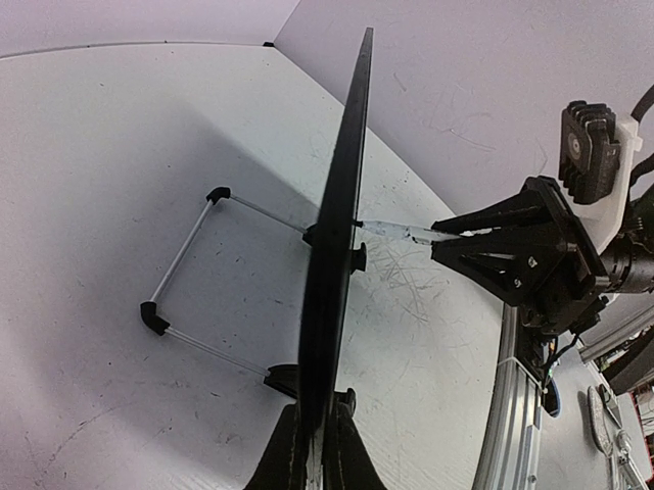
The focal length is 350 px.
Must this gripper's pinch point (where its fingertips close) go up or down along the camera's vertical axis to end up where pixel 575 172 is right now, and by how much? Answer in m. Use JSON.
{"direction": "up", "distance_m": 0.087}

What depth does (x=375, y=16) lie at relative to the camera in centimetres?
60.6

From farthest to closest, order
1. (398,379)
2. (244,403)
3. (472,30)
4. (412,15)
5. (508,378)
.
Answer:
(412,15), (472,30), (508,378), (398,379), (244,403)

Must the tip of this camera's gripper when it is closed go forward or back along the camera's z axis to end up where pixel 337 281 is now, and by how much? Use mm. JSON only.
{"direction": "back", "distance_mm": 31}

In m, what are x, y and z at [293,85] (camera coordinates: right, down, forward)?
(-0.046, -0.285, 0.604)

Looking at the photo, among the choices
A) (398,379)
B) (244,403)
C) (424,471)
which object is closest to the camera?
(244,403)

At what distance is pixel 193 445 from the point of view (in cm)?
18.3

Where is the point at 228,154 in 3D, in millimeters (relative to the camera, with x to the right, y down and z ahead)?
(-101, -94, 376)

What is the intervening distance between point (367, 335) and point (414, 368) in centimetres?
6.5

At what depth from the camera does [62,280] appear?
0.195 meters

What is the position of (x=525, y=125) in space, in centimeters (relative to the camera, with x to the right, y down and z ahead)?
(39.4, -21.5, 55.7)

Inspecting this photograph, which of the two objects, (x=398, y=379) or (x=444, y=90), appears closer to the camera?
(x=398, y=379)

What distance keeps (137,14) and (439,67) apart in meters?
0.546

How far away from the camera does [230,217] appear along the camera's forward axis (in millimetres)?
320

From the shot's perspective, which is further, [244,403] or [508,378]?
[508,378]

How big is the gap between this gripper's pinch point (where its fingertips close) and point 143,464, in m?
0.147

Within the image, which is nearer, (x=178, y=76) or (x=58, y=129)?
(x=58, y=129)

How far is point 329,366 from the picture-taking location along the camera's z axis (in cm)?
6.5

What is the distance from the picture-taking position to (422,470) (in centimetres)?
25.8

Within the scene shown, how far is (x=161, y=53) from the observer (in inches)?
16.96

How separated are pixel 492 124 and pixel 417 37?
22.5 centimetres

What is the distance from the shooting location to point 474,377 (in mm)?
380

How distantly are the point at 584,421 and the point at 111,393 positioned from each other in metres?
0.767

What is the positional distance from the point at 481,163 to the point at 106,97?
0.639m

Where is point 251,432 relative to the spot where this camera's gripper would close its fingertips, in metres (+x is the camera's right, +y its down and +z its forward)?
(-0.046, 0.080, 0.116)

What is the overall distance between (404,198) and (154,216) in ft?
1.325

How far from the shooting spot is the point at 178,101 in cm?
38.5
